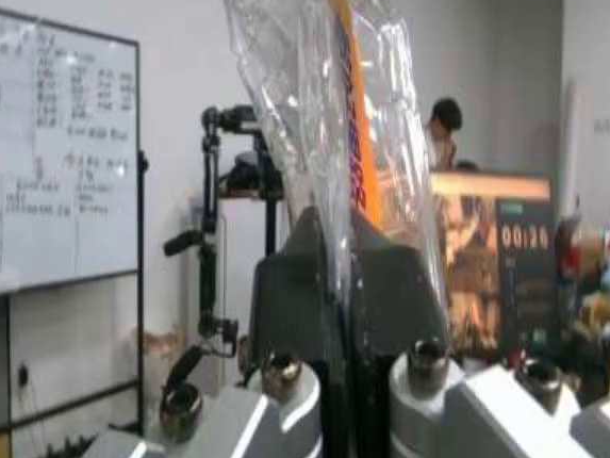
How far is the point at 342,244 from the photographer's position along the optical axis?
0.405 feet

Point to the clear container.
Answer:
[326,59]

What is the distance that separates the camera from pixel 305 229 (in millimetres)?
132

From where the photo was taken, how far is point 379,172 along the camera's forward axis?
15.4 centimetres

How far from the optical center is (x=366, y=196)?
14.9 cm
